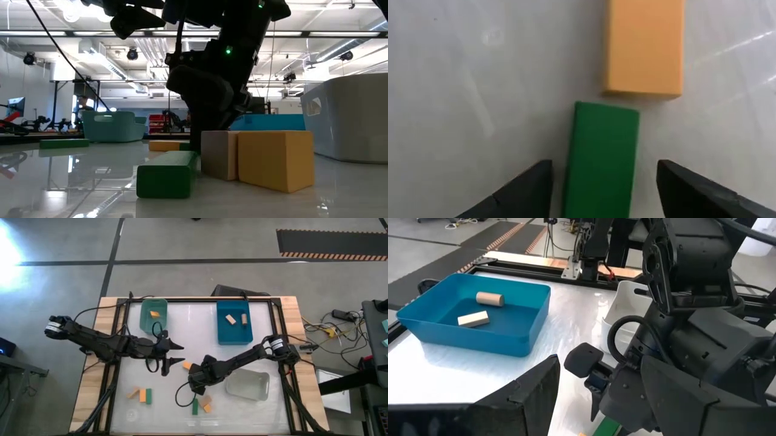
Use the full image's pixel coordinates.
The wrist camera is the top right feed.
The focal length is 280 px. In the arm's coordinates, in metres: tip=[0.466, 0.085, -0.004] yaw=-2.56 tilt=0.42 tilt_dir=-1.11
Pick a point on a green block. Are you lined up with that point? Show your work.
Green block: at (599, 181)
Spot straight below the gripper: (611, 174)
Error right in the picture ≈ -0.006 m
Error up in the picture ≈ -0.001 m
Picture right, in the arm's axes = (cos(yaw), sin(yaw)) = (cos(-2.56), sin(-2.56)) = (-0.836, -0.549)
Picture up, in the arm's axes = (-sin(yaw), cos(yaw)) = (0.549, -0.836)
Move = error right × picture right + error up × picture up = -0.006 × (-0.836, -0.549) + (-0.001) × (0.549, -0.836) = (0.004, 0.004) m
Target = tip + move = (0.466, 0.085) + (0.004, 0.004) = (0.470, 0.089) m
Distance to move = √(0.004² + 0.004²) = 0.006 m
Lined up (within 0.02 m)? 0.006 < 0.02, so yes
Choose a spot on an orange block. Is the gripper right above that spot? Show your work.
Orange block: at (645, 33)
Spot straight below the gripper: (611, 174)
Error right in the picture ≈ 0.010 m
Error up in the picture ≈ 0.050 m
Picture right, in the arm's axes = (cos(yaw), sin(yaw)) = (cos(-2.56), sin(-2.56)) = (-0.836, -0.549)
Picture up, in the arm's axes = (-sin(yaw), cos(yaw)) = (0.549, -0.836)
Move = error right × picture right + error up × picture up = 0.010 × (-0.836, -0.549) + 0.050 × (0.549, -0.836) = (0.019, -0.047) m
Target = tip + move = (0.466, 0.085) + (0.019, -0.047) = (0.485, 0.038) m
Distance to move = √(0.019² + (-0.047)²) = 0.051 m
Lined up (within 0.02 m)? 0.051 ≥ 0.02, so no
